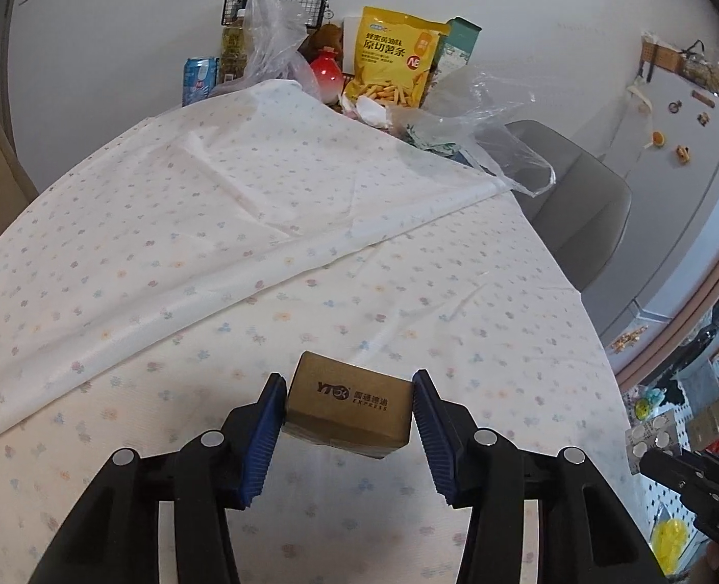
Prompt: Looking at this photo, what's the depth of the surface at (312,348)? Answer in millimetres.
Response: 189 mm

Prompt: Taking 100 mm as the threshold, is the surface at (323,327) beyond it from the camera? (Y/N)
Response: Y

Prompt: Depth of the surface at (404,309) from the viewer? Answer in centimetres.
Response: 23.2 cm

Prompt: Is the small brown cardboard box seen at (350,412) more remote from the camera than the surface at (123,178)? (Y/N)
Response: N

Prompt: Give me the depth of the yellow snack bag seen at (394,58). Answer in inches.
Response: 22.5 in

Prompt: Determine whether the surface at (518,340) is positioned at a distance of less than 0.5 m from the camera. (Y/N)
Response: Y

